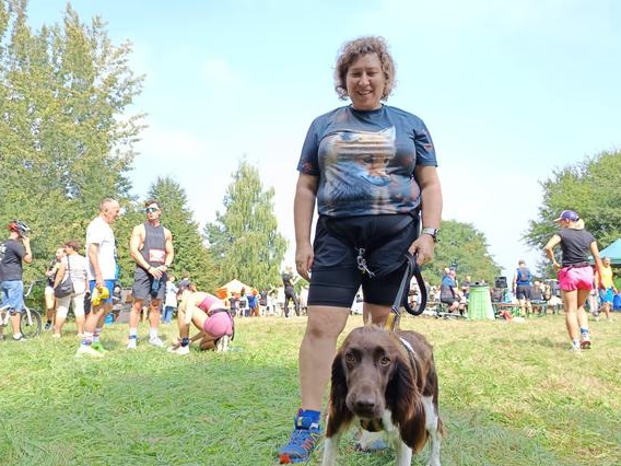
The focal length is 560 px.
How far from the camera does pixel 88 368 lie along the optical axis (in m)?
6.11

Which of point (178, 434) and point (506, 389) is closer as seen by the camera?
point (178, 434)

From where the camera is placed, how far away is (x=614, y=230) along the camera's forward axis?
137ft

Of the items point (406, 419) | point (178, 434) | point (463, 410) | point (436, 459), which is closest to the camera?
point (406, 419)

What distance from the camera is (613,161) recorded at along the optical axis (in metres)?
49.5

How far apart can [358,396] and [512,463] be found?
162 centimetres

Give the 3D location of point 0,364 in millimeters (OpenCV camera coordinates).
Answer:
(-3741, 1591, 6780)

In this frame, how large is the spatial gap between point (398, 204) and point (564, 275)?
20.1 ft

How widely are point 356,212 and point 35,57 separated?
3308 centimetres

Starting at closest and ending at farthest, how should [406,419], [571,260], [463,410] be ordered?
[406,419] → [463,410] → [571,260]

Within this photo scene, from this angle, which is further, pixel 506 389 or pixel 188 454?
pixel 506 389

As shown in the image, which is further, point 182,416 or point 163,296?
point 163,296

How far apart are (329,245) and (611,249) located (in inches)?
1154

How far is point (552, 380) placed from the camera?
5708 mm

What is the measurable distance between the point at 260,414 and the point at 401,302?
1564mm

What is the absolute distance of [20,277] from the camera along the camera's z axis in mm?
10700

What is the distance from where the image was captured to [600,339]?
9.83 m

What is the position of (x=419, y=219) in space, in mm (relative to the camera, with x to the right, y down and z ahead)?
(657, -82, 3381)

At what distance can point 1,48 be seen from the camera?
99.9 feet

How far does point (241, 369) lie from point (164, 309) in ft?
51.2

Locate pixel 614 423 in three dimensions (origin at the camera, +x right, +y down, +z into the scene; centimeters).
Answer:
(238, 149, 435)

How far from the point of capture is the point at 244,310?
31271mm

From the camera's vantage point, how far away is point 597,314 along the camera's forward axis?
1731 cm
